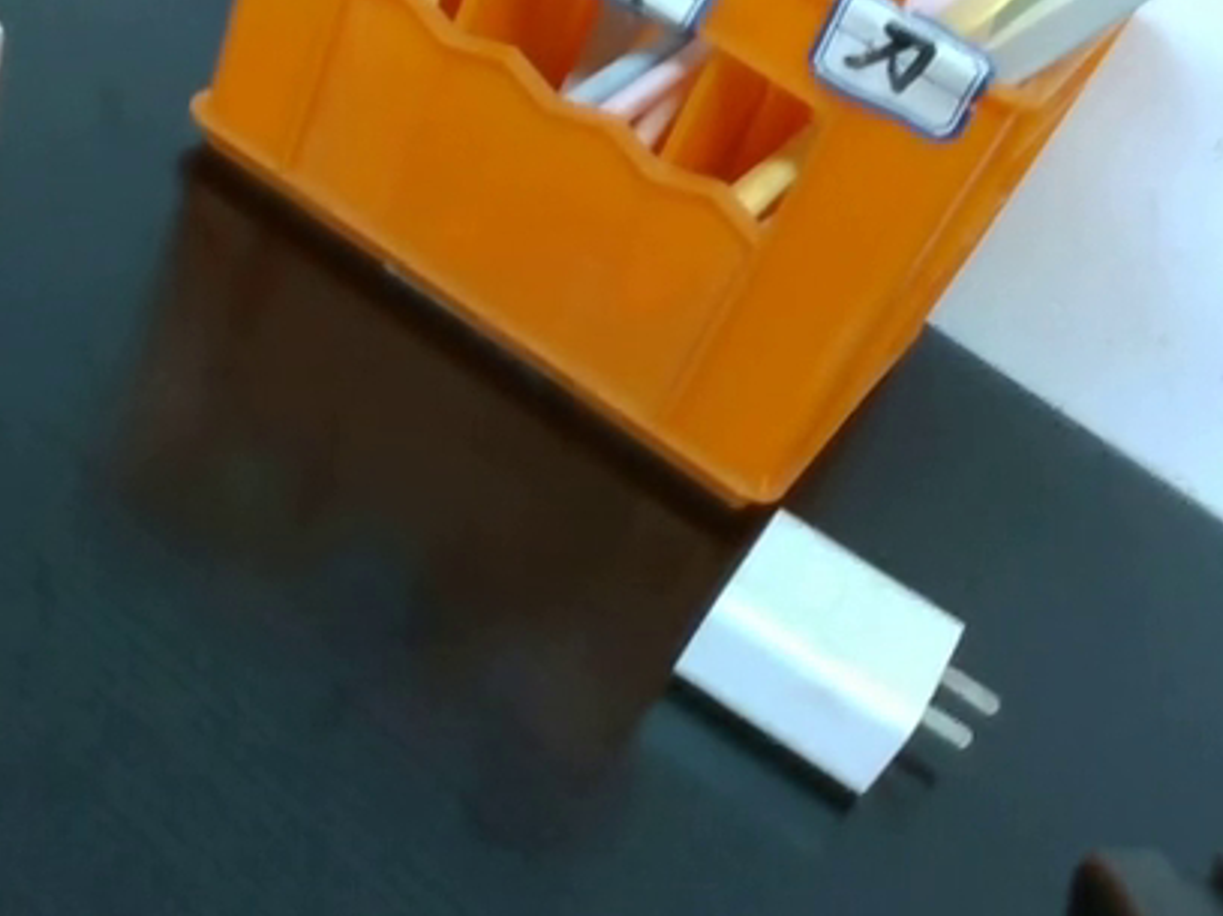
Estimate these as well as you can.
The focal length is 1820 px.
What does the white charger measure across? Give it in cm. Use a full sentence. -> The real-world width of the white charger is close to 5.0 centimeters.
If I'm looking through this camera, how far away is the white charger? Give it in cm. Use a full sentence. -> Along the camera's viewing axis, the white charger is 40.4 centimeters out.
